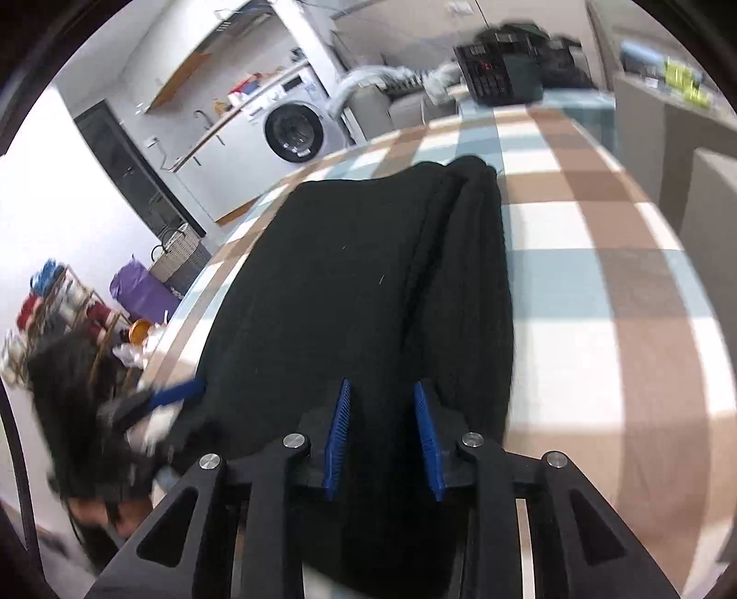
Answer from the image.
From the viewpoint of this photo, the spot at pixel 594,421 is 10.6 centimetres away.
Looking through the camera, the spot at pixel 159,177 is about 219.0 centimetres away.
Ranking the spot at pixel 236,125 and the spot at pixel 449,421 by depth, the farther comes out as the spot at pixel 236,125.
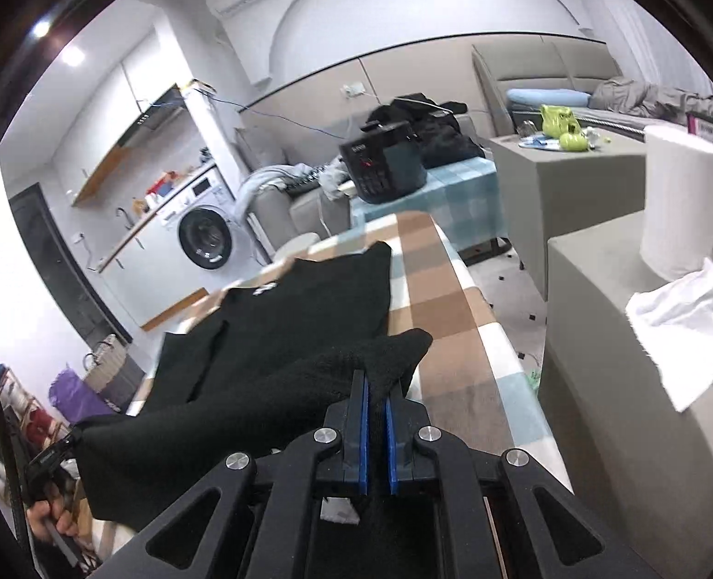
From the viewpoint of this photo, the spot at pixel 210,376 is 41.5 centimetres away.
Looking through the camera, the spot at pixel 477,123 is about 227.7 centimetres away.
Ranking the spot at pixel 594,264 and the spot at pixel 405,423 by depth, the farther comes out as the spot at pixel 594,264.
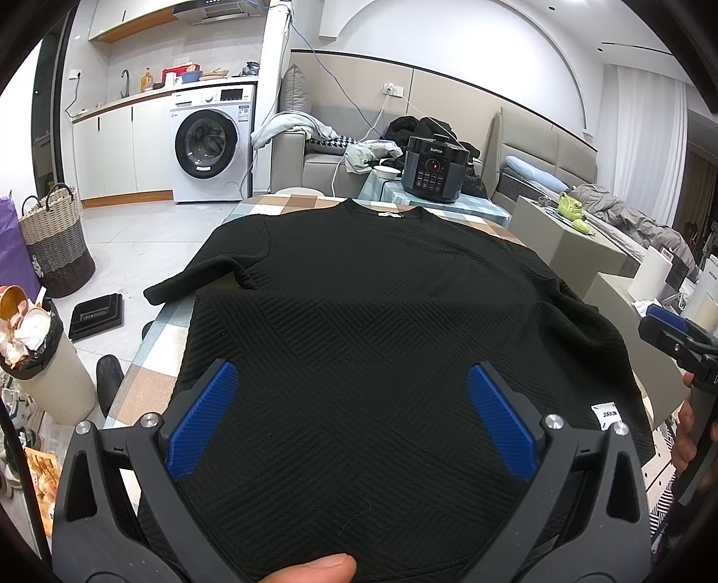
From the viewpoint of this photo, the spot at pixel 335,118 is 237.0 centimetres away.
Looking through the camera, the spot at pixel 553,424 is about 6.5 centimetres away.
Ranking the spot at pixel 366,171 and the spot at pixel 454,464 by depth, the farther comes out as the spot at pixel 366,171.
